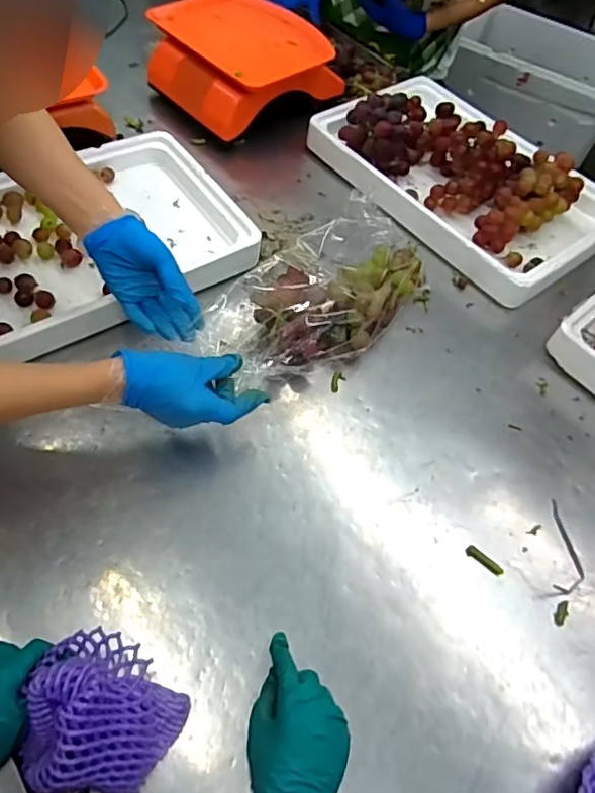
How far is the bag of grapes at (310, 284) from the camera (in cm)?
73.4
